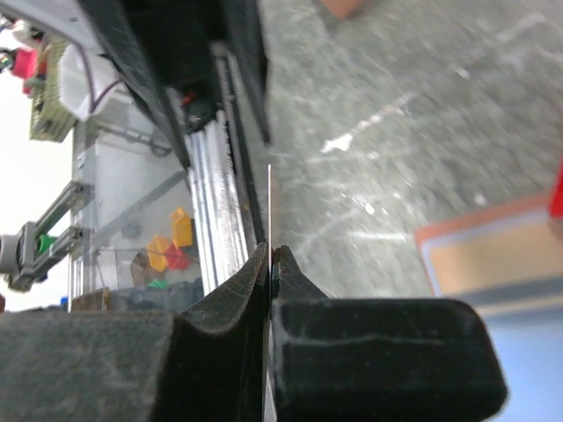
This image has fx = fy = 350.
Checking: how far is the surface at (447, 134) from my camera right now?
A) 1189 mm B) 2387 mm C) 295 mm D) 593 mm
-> C
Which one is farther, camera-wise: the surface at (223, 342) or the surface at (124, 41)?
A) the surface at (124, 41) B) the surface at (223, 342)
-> A
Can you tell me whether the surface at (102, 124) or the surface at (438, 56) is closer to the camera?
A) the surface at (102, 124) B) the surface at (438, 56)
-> B
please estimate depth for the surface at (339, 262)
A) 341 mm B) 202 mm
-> A
